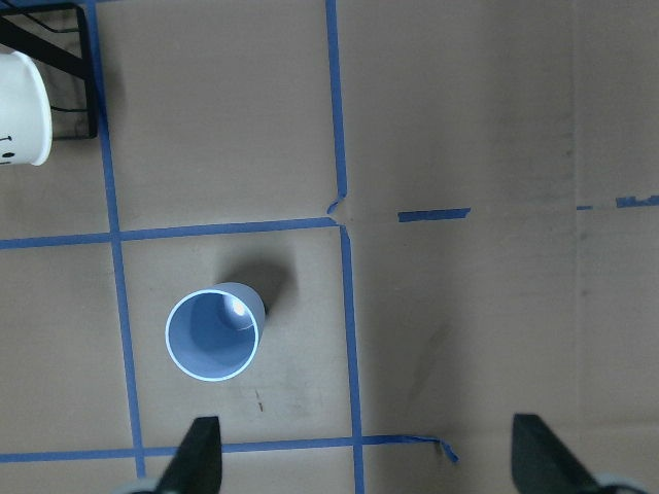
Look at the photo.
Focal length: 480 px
How far forward along the gripper's axis does the cup at column 213, row 329 sit relative to the gripper's fingertips? Reply in plain English.
Approximately 32.0 cm.
The cup at column 213, row 329, relative to the gripper: left side or right side? Reply in plain English.
Going by the photo, left.
